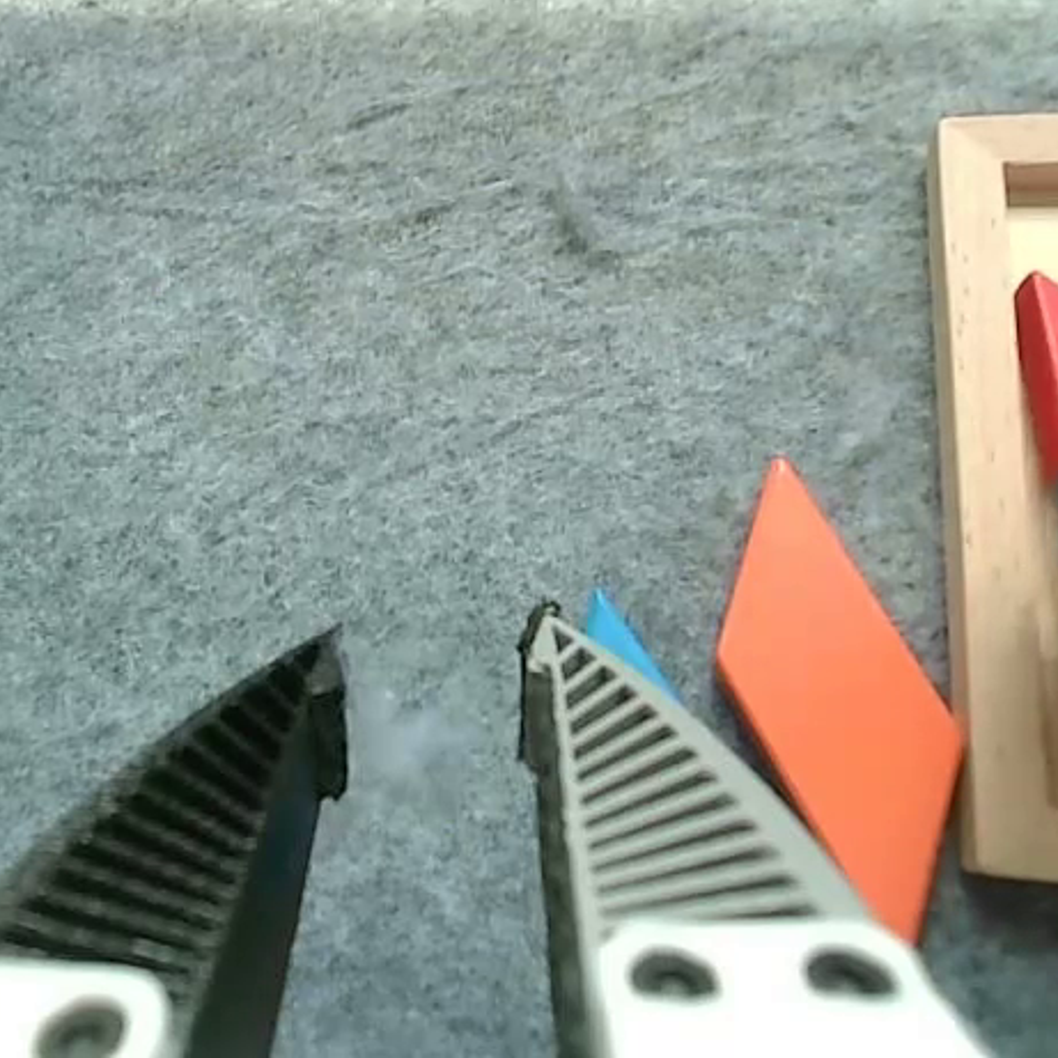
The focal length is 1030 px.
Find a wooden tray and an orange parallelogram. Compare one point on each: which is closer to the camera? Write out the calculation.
Wooden tray: pixel (1029, 191), depth ≈ 16.9 cm
Orange parallelogram: pixel (854, 730), depth ≈ 14.5 cm
Compare the depths: 14.5 < 16.9
Answer: orange parallelogram
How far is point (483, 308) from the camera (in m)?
0.188
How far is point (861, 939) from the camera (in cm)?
7.3
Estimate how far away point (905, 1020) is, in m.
0.067
